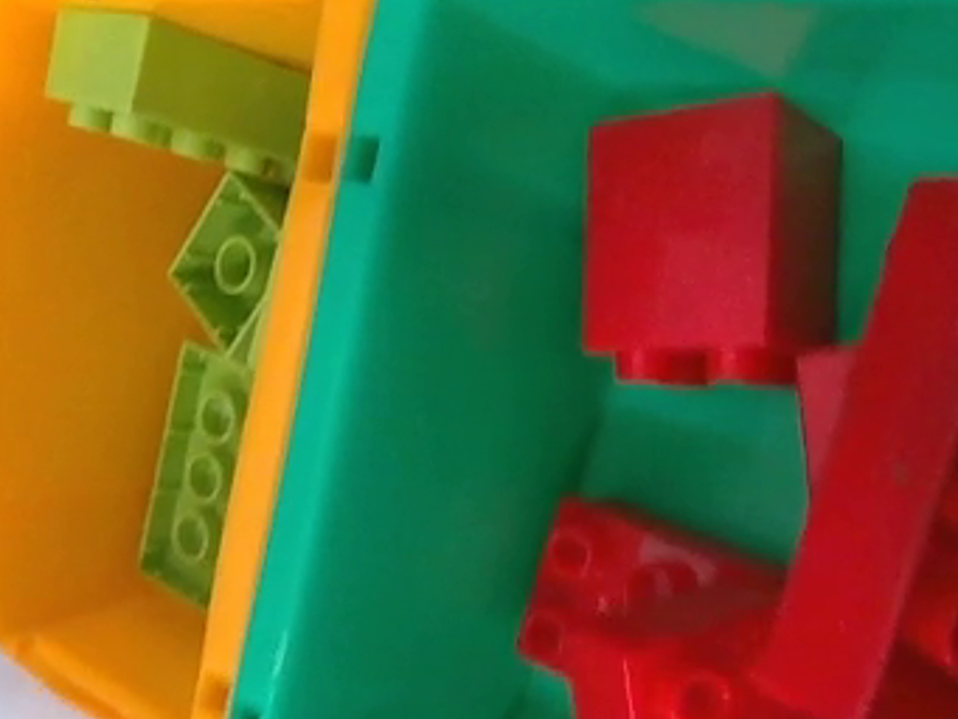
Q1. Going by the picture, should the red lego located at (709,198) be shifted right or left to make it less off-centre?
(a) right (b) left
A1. (b) left

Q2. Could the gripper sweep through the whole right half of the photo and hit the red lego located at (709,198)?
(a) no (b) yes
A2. (b) yes

